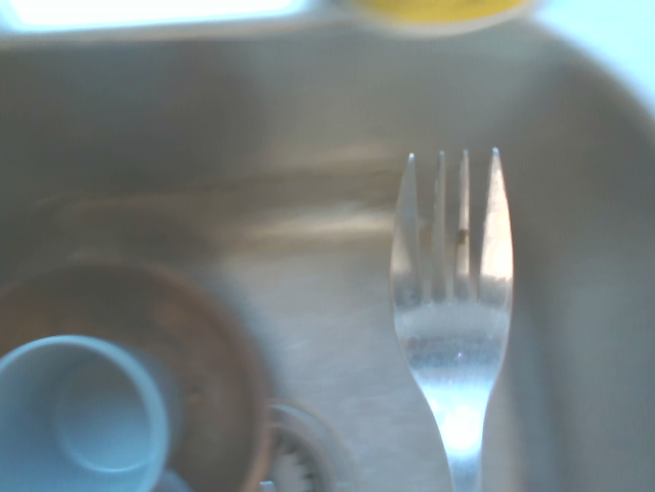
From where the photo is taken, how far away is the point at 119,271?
1.140 ft

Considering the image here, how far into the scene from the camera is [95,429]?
351 mm

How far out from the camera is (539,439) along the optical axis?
34.3cm

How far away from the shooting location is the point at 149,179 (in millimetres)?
364

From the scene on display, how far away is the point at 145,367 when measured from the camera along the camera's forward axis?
31.4 centimetres

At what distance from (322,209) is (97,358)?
154 mm

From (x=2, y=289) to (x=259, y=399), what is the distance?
0.505 feet

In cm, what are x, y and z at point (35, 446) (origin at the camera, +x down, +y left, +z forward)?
(10.9, 15.5, 33.0)

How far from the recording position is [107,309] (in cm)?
36.0

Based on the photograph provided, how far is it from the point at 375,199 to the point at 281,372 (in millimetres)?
118

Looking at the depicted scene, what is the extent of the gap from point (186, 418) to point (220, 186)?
137mm

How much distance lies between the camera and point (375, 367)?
0.371 meters

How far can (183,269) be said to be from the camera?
1.253 ft

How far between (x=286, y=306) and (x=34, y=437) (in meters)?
0.151

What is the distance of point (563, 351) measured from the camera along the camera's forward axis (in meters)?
0.314

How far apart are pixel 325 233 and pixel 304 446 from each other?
4.95 inches

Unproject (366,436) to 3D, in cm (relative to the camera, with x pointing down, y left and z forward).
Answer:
(11.5, -2.2, 36.6)

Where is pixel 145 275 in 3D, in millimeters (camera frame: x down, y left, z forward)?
(19, 102, 346)
